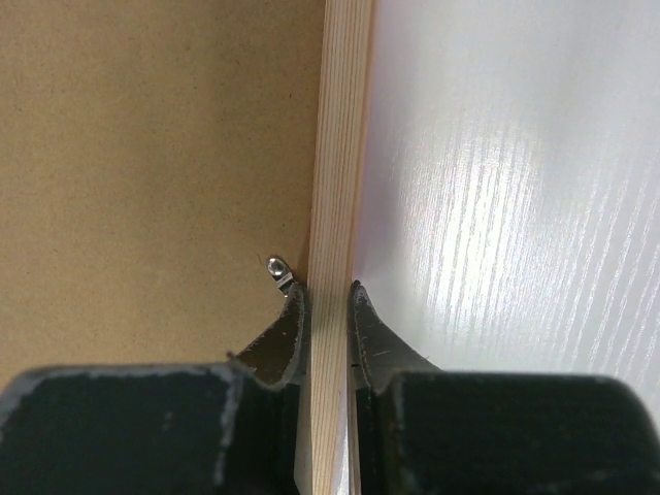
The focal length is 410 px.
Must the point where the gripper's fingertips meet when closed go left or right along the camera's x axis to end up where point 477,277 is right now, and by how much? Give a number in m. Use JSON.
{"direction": "right", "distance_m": 0.053}

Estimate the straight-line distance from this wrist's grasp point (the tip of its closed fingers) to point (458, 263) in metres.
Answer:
0.05

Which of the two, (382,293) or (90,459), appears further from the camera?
(382,293)

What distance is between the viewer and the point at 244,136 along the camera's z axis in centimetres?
14.0

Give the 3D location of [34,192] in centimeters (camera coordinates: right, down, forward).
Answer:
(-11.6, -2.1, 14.9)

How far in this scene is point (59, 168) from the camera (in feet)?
0.48

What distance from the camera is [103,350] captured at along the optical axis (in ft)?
0.54

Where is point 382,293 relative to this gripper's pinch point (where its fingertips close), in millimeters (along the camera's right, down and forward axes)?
(17, 0, 7)

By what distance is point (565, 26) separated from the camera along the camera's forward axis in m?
0.13

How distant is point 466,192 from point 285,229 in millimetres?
67

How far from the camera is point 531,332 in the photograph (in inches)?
6.11

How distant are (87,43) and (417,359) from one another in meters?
0.15

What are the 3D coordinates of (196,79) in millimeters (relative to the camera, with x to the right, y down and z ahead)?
(-50, -58, 137)

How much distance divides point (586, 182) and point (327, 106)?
0.306 ft

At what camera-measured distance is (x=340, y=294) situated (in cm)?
14.9

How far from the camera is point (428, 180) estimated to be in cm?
14.4

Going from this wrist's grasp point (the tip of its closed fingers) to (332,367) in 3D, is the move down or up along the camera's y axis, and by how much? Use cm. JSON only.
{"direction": "down", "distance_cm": 2.9}

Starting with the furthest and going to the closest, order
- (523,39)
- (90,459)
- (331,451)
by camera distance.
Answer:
(331,451), (523,39), (90,459)

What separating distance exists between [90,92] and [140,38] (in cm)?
2.7

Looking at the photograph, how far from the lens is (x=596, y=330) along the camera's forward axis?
152mm

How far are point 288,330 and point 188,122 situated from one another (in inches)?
3.41

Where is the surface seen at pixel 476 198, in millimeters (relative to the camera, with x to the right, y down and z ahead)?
(49, -18, 144)

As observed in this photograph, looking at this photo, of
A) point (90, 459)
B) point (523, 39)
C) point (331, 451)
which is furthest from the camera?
point (331, 451)

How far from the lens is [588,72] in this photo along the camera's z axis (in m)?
0.13

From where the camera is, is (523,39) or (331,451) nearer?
(523,39)

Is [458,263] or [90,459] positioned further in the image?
[458,263]
